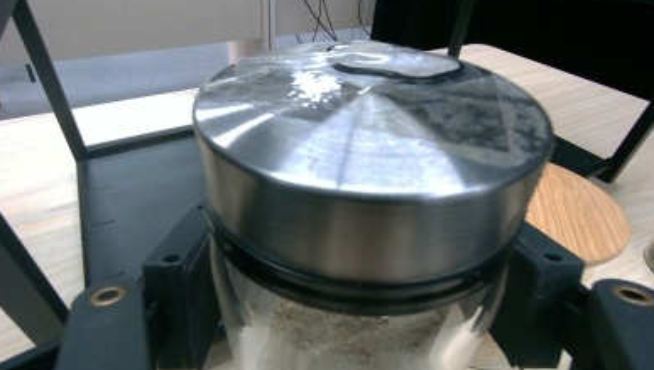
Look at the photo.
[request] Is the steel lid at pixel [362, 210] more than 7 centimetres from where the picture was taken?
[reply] No.
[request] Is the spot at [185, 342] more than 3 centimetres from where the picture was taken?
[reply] Yes.
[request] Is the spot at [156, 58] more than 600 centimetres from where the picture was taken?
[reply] No.
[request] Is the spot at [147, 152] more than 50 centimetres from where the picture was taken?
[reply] No.
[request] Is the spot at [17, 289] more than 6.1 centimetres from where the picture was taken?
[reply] Yes.
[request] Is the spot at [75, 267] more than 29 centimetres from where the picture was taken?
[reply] No.
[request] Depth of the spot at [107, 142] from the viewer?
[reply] Around 29.0 centimetres.
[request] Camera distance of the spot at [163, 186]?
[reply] Around 26.2 centimetres.
